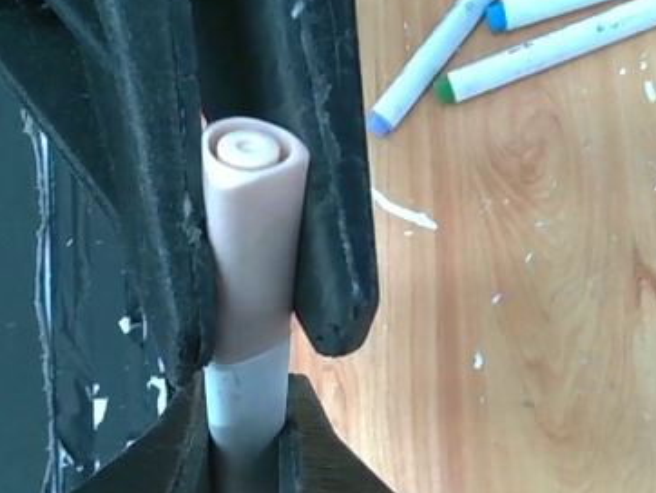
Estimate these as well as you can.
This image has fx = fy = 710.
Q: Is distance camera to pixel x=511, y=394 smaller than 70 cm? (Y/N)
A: Y.
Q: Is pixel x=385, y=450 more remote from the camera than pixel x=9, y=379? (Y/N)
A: N.
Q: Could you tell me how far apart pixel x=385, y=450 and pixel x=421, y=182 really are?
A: From pixel x=385, y=450 to pixel x=421, y=182 it is 11.5 cm.
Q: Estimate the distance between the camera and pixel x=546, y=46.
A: The z-distance from the camera to pixel x=546, y=46 is 29.5 cm.
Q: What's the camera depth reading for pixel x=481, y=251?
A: The picture puts pixel x=481, y=251 at a depth of 29.7 cm.
